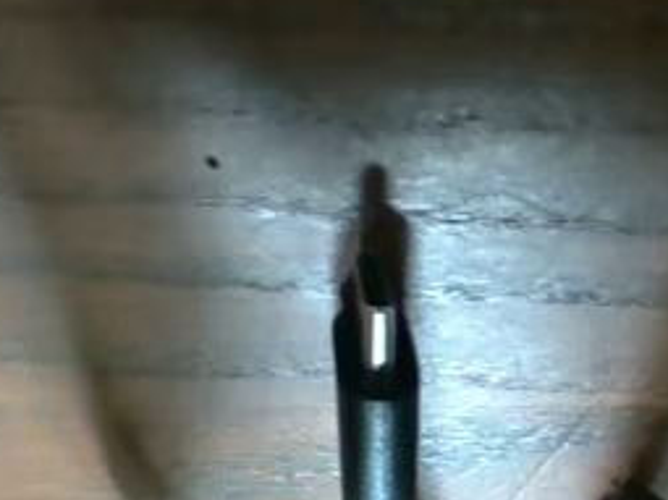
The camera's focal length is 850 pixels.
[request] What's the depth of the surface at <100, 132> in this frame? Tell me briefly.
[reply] That's 6.2cm.
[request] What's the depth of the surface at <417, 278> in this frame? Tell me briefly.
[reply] That's 7.1cm.
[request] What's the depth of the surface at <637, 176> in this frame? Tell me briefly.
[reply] That's 6.2cm.
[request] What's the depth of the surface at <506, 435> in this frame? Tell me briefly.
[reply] That's 8.5cm.
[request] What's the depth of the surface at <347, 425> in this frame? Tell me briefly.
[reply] That's 7.5cm.
